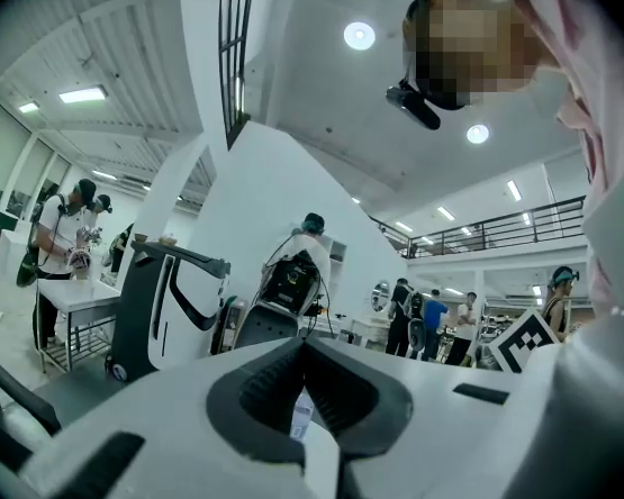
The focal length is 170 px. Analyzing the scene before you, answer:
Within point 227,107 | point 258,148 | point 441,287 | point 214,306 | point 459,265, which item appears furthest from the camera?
point 441,287

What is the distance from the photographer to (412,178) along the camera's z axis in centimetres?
560.0

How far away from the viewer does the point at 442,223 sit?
6119 millimetres

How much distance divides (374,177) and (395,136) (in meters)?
1.851

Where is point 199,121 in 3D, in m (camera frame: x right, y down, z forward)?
(-1.123, -1.327, 1.296)

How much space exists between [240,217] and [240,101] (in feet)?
6.767

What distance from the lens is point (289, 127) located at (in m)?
4.860

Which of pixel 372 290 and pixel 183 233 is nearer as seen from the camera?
pixel 372 290

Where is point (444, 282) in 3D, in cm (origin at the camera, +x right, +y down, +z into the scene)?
(438.9, 105.6, 481.5)

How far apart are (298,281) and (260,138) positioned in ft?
9.061

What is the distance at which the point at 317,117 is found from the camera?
4.337m

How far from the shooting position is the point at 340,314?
2.557 metres

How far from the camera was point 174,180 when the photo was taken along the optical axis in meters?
1.270

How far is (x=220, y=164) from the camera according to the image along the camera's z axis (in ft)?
7.384

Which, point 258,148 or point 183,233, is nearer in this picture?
point 258,148

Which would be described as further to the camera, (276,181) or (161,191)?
(276,181)

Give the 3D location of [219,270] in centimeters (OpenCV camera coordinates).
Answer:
(-65.2, 14.6, 110.0)

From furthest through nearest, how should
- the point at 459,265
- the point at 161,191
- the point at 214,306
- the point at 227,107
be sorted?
the point at 459,265, the point at 227,107, the point at 161,191, the point at 214,306

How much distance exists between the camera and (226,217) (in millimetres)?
2220

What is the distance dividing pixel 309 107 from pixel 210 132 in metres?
3.783

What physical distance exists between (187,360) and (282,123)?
20.362 ft

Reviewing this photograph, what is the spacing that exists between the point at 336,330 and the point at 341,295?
671 millimetres

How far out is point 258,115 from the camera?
11.770ft
